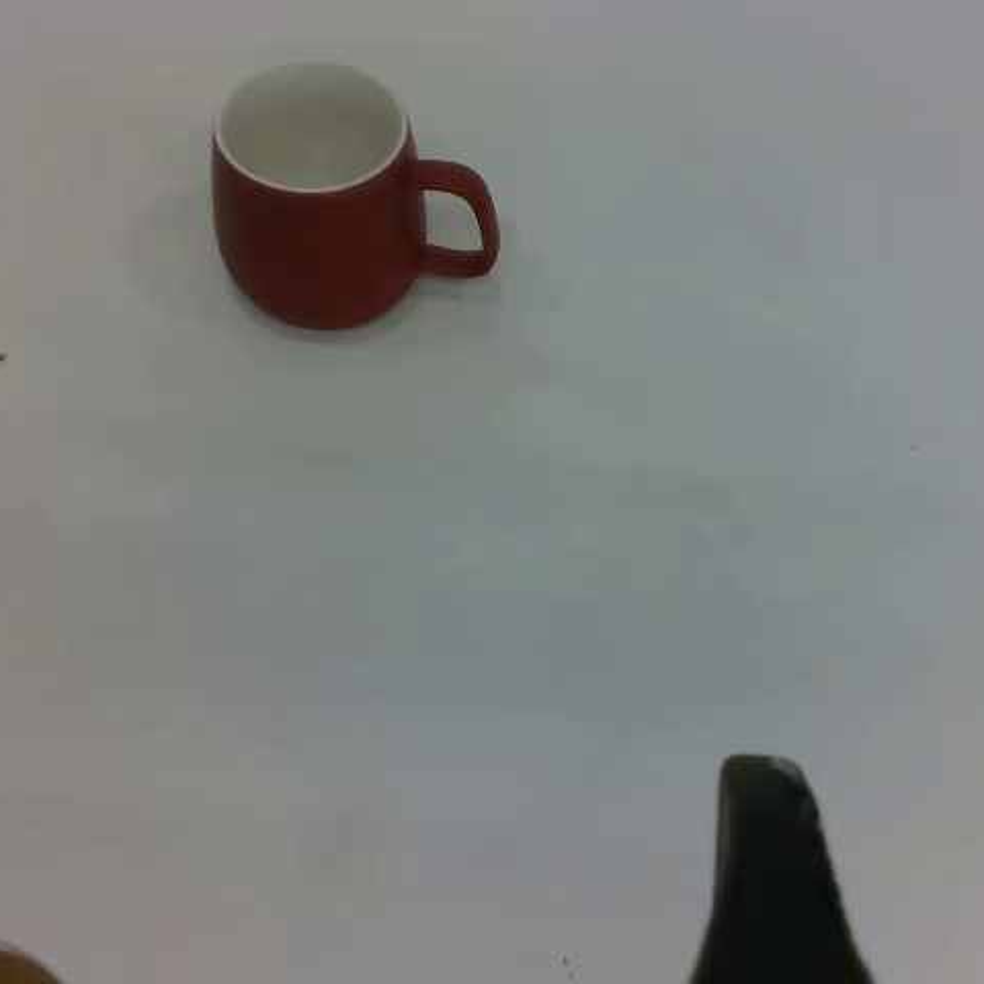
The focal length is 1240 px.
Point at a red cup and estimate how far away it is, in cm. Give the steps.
Location: (351, 240)
Edges: (291, 63), (388, 307)
Size in the image = √((388 - 291)² + (307 - 63)²) = 263 px
True size ≈ 11.0 cm
Depth = focal length · true size / size in the image = 1240 · 11.0 / 263 = 51.9 cm
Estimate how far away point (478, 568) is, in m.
0.517
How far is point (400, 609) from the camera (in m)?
0.505
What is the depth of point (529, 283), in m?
0.596
